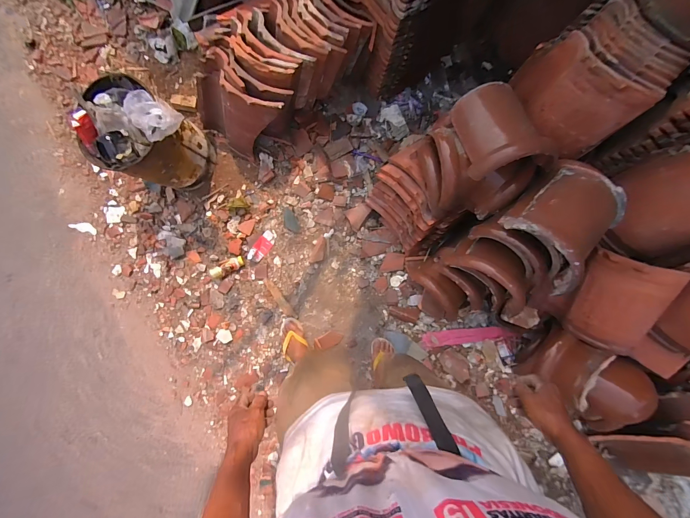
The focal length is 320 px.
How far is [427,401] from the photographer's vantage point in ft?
1.425

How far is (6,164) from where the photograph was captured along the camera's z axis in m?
1.203

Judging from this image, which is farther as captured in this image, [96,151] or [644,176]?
[96,151]

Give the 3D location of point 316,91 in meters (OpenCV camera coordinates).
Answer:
(-0.102, -0.604, 1.141)

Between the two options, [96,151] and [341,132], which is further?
[341,132]

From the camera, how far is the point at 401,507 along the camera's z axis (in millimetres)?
228

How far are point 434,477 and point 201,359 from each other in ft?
3.794

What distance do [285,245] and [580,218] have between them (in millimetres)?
931

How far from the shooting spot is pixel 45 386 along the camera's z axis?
1168 mm

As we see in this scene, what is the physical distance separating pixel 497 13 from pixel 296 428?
1568mm

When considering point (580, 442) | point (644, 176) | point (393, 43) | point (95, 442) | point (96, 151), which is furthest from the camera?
point (95, 442)

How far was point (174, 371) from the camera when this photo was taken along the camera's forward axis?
1.213m

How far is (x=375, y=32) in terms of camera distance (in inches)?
41.01

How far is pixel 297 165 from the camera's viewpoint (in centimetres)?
123.9

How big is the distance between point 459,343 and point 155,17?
1.691 m

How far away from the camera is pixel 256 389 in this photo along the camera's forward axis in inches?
47.31

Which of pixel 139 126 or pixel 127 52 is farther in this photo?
pixel 127 52

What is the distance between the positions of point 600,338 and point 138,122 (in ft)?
4.804

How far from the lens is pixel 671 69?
2.544ft

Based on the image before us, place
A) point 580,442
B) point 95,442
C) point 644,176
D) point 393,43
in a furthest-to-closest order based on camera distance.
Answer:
point 95,442 > point 393,43 > point 644,176 > point 580,442

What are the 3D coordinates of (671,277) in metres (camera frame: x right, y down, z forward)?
(0.799, 0.045, 0.773)

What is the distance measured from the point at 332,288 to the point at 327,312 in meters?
0.093

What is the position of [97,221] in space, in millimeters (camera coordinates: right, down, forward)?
(-954, -145, 1222)
